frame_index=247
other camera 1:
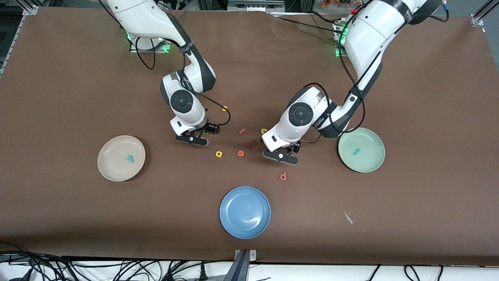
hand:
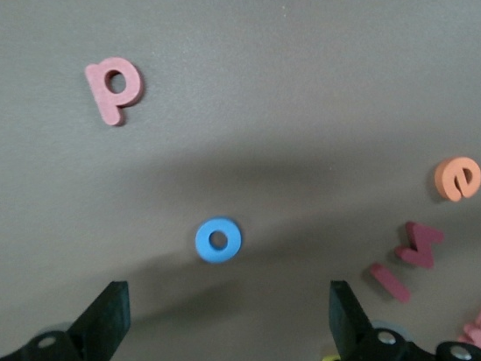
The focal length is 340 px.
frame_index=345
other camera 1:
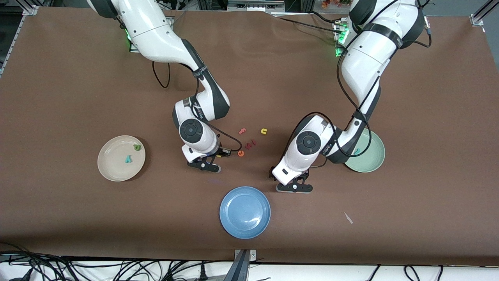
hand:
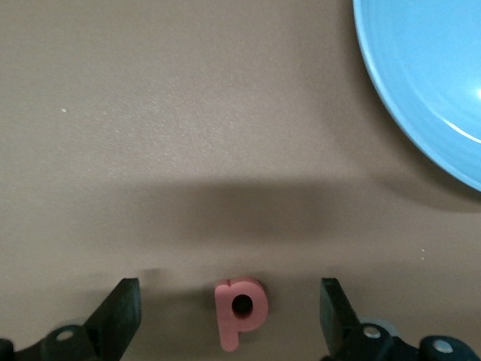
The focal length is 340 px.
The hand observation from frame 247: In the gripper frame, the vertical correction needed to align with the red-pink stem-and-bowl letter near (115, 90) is 3.8 inches up.
